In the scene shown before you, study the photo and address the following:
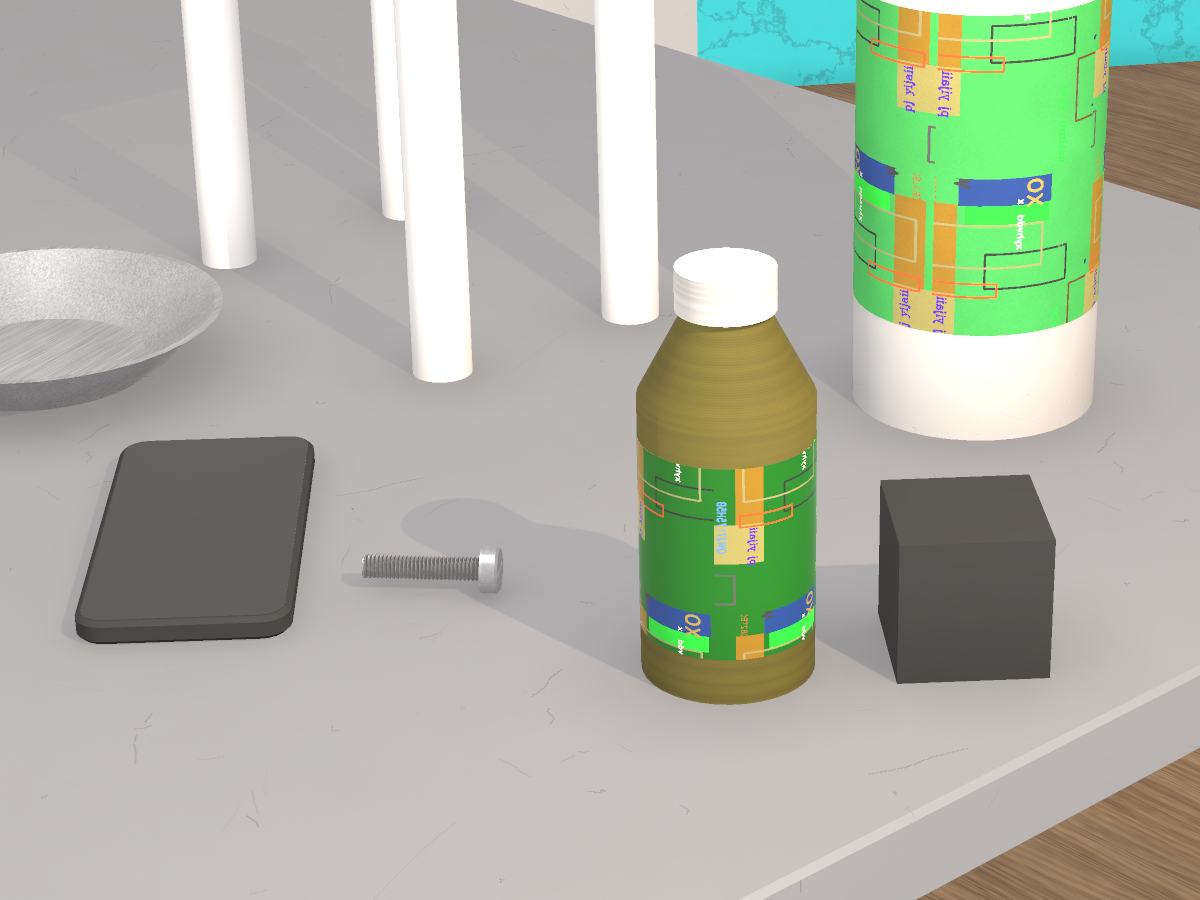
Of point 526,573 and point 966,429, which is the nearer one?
point 526,573

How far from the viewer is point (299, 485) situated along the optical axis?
1017 mm

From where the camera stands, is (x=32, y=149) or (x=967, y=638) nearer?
(x=967, y=638)

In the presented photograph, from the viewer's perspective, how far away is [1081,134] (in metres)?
1.024

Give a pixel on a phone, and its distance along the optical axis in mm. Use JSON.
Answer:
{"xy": [199, 542], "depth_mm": 978}

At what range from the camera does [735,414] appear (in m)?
0.851

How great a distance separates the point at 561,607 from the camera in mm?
948

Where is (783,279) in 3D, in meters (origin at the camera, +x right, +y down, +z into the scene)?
(0.074, -0.069, 1.207)

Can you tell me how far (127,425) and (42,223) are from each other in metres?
0.230

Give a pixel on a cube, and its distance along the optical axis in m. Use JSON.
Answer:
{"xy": [965, 579], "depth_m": 0.883}

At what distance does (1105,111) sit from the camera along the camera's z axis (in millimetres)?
1039

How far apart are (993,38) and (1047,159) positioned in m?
0.049

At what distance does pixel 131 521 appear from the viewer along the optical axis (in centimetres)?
99.4

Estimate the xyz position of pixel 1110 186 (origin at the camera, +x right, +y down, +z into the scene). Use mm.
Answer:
(222, -115, 1300)

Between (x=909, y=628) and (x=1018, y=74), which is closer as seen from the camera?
(x=909, y=628)

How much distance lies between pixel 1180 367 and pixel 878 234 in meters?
0.143

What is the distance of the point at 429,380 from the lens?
44.02 inches

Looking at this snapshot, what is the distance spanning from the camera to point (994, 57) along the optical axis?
100.0 cm

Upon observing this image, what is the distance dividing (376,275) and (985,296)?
0.961 ft
